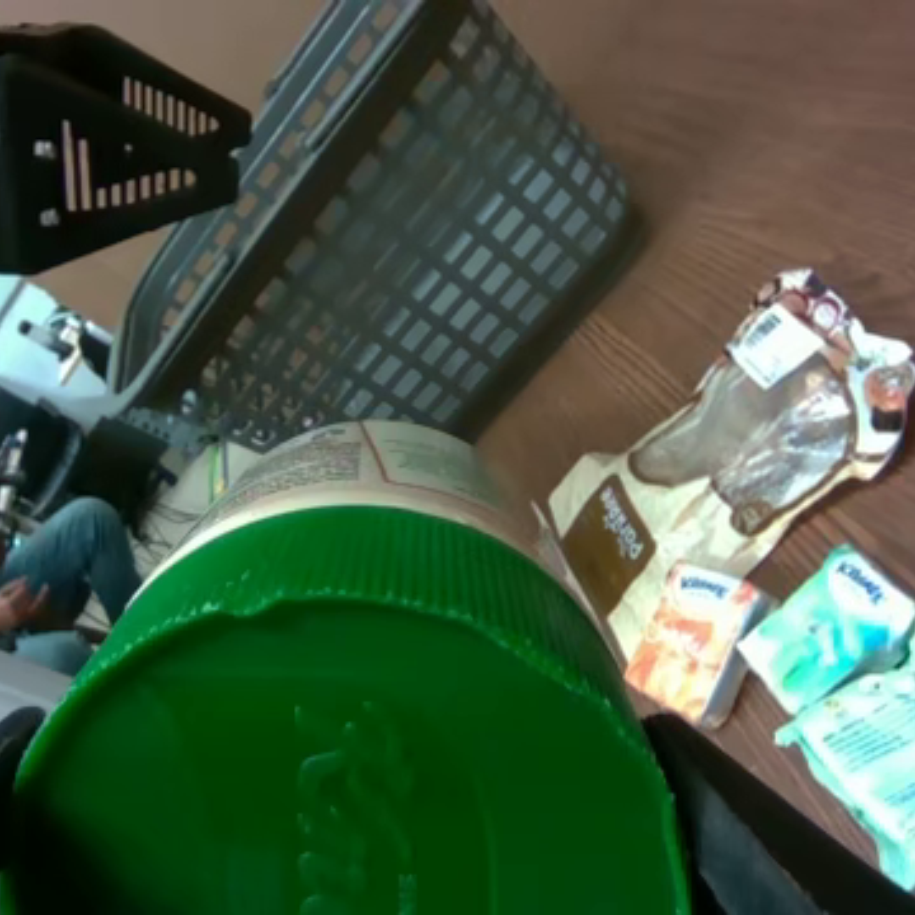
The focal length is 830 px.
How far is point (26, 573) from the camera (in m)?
2.162
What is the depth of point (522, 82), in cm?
56.7
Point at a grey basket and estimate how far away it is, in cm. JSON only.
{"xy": [367, 296], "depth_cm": 61.8}
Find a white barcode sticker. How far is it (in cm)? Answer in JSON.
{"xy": [779, 341], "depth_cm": 47.8}
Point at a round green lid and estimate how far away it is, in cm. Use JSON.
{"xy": [339, 740], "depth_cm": 7.5}
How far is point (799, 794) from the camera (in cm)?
38.0
